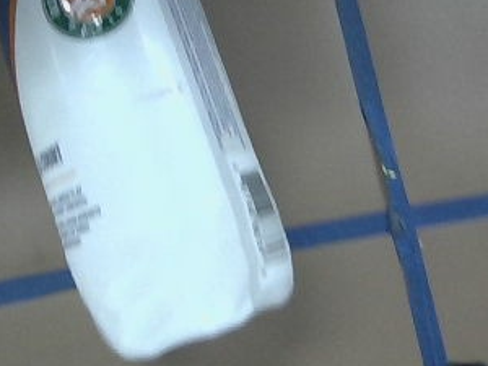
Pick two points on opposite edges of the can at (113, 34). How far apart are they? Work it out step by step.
Actual size ≈ 6.7 cm
Edge pixels: (13, 70), (201, 4)
Apparent size = √((201 - 13)² + (70 - 4)²) = 199 px
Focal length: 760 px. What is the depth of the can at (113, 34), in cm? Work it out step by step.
Depth = focal length × actual size / apparent size = 760 × 6.7 / 199 = 25.6 cm
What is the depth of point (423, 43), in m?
0.32
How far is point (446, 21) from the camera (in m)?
0.33
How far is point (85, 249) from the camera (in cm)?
24.5
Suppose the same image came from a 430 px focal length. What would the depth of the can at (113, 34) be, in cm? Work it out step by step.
Depth = focal length × actual size / apparent size = 430 × 6.7 / 199 = 14.5 cm
